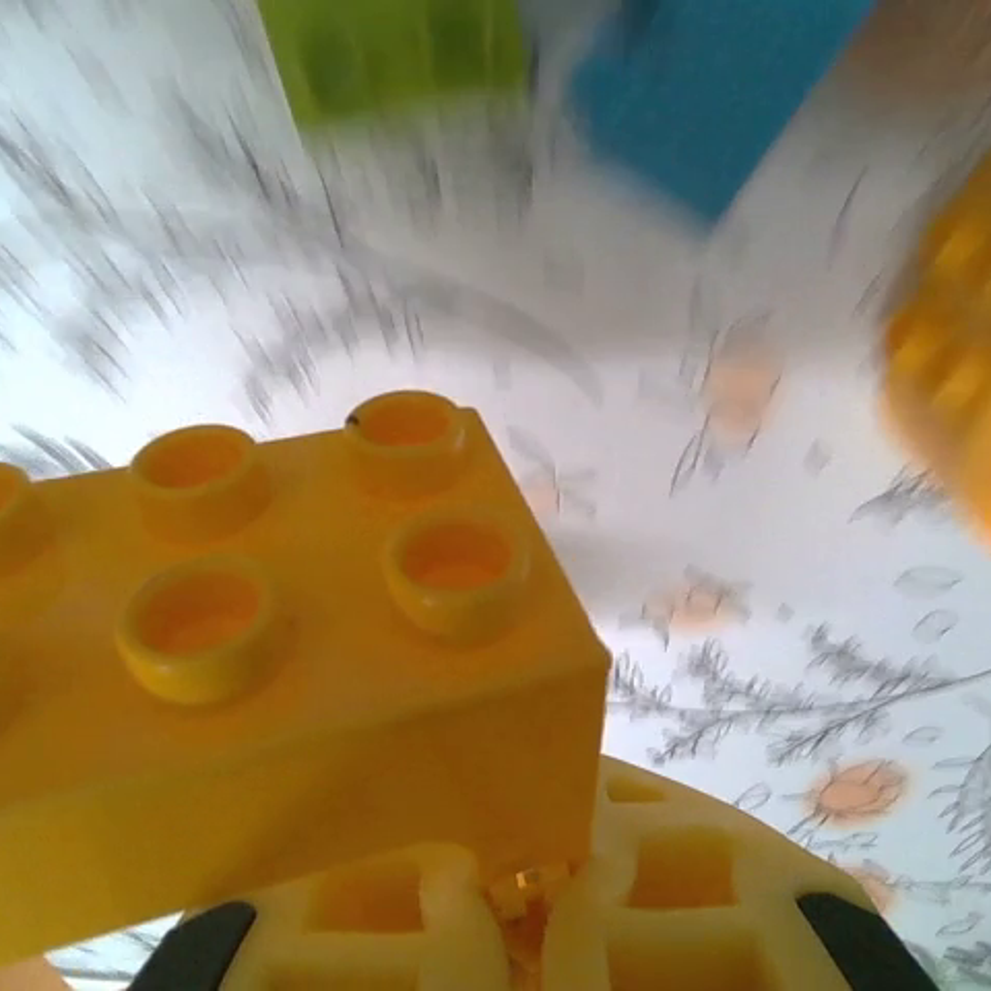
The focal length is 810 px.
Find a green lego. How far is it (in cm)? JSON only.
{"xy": [352, 56], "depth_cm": 10.0}
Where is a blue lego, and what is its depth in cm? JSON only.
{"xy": [686, 87], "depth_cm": 9.2}
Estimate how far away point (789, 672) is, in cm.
16.8
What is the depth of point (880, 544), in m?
0.154
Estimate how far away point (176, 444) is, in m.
0.071
